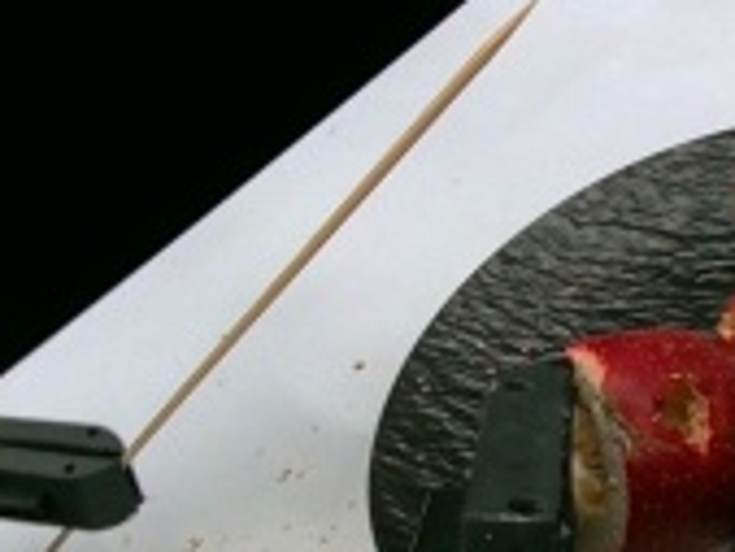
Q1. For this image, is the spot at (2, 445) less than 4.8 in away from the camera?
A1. No.

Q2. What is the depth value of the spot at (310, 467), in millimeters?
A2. 356

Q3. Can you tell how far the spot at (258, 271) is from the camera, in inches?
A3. 20.1

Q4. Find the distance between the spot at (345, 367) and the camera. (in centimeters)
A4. 39.5

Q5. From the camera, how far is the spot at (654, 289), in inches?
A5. 11.8

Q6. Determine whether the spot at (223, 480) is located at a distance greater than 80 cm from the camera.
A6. No.

